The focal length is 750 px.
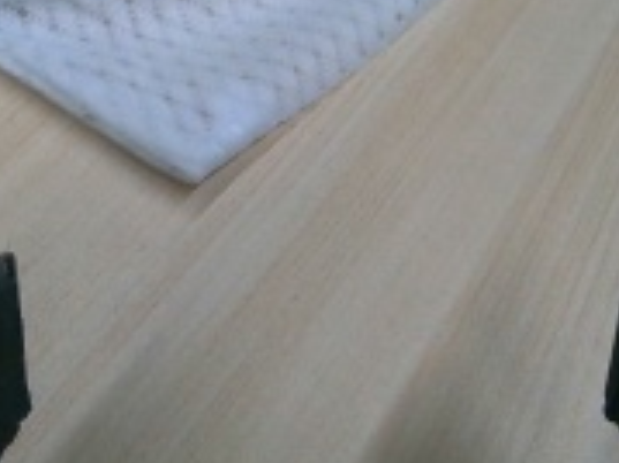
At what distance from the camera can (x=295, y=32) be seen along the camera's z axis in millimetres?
162

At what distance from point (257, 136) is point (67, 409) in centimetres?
6.3

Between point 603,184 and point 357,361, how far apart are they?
0.209 feet

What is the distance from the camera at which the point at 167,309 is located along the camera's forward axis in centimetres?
12.6

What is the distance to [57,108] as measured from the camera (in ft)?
0.471

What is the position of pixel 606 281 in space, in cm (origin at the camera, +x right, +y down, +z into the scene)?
(5.4, 0.9, 14.1)

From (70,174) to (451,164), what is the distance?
7.3 cm

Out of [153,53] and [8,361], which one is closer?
[8,361]

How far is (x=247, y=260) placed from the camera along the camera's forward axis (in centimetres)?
13.3

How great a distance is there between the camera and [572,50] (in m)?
0.170

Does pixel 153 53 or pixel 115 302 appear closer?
pixel 115 302

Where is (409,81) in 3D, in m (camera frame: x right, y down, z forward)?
(0.021, -0.031, 0.159)

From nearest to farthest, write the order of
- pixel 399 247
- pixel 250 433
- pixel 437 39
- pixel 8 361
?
pixel 8 361 < pixel 250 433 < pixel 399 247 < pixel 437 39

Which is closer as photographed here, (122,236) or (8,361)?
(8,361)

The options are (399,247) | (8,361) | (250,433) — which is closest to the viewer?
(8,361)

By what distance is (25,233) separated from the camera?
0.129 m

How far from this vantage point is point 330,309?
0.130m

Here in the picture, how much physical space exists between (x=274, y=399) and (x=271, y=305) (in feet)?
0.054

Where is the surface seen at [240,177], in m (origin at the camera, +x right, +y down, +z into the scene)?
(-0.013, -0.010, 0.142)

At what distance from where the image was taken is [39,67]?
147 millimetres

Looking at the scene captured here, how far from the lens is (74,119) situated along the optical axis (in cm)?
14.3

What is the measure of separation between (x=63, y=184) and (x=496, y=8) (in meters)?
0.103

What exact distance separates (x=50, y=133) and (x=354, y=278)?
64 millimetres
